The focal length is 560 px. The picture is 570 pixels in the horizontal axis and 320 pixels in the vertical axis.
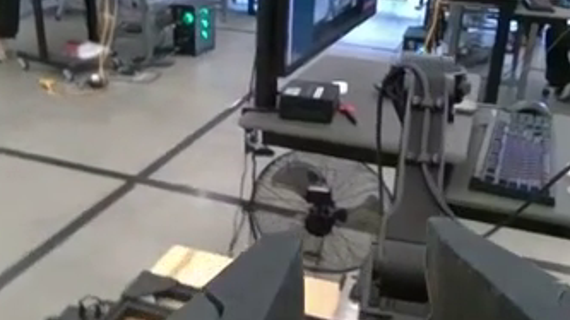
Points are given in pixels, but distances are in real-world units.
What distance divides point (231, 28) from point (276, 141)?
16.304 ft

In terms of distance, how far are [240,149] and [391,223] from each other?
2889 millimetres

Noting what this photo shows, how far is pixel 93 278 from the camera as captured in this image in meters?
2.21

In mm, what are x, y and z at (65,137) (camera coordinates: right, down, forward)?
(-1309, -136, 3365)

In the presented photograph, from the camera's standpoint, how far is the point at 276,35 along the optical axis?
103.1 centimetres

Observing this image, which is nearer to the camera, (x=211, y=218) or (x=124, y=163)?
(x=211, y=218)

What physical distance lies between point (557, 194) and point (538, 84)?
10.584ft

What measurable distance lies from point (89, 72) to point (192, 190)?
1.99m

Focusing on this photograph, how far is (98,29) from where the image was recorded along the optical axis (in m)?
4.51

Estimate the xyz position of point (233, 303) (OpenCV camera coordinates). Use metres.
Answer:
(-0.006, 0.018, 0.071)

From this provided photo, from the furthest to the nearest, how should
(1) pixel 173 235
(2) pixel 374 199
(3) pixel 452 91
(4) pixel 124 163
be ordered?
(4) pixel 124 163
(1) pixel 173 235
(2) pixel 374 199
(3) pixel 452 91

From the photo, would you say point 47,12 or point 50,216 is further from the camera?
point 47,12

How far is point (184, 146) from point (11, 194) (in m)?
0.98

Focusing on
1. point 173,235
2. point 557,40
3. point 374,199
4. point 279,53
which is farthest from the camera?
point 557,40

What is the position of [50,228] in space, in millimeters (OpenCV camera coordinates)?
(-1037, 302, 2506)

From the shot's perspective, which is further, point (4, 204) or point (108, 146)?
point (108, 146)

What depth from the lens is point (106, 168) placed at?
9.941 feet

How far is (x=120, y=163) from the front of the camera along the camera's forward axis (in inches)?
122.09

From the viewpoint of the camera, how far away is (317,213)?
6.661 feet

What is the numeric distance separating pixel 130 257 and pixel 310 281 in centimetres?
163.1

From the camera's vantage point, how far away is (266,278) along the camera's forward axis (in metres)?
0.08

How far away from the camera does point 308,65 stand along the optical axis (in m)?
1.43

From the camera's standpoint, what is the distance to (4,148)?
10.519 feet
